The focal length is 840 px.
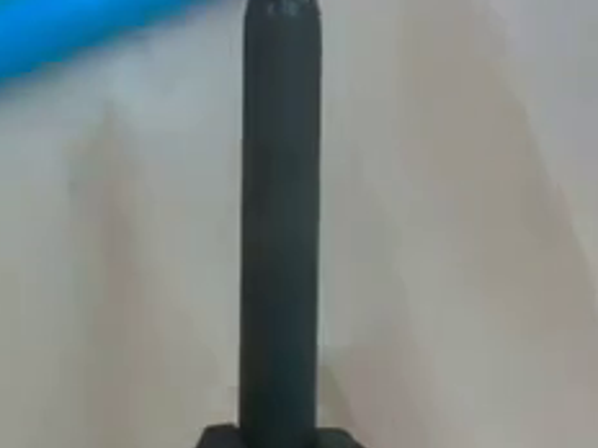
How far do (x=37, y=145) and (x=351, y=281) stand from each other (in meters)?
0.07

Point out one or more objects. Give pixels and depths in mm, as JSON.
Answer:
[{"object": "dark pencil", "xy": [279, 186], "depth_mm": 98}]

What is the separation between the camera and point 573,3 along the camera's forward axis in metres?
0.20

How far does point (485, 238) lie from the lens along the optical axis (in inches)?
7.24

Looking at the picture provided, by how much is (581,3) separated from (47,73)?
0.12 metres

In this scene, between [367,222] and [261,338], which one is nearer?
[261,338]

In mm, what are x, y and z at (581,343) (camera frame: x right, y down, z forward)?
(62, 27, 193)

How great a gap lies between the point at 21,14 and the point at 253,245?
65 millimetres

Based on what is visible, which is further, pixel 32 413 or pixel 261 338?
pixel 32 413

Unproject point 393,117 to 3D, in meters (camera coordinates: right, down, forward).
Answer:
(0.018, -0.021, 0.176)

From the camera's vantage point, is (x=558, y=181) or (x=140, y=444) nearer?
(x=140, y=444)

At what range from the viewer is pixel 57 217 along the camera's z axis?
145mm

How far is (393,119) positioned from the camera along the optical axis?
0.576ft

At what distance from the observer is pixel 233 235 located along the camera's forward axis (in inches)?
6.27

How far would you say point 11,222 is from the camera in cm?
14.2

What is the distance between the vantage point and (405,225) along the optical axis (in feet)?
0.58

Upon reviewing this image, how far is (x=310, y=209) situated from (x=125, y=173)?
0.06 meters

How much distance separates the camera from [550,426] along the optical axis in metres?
0.19
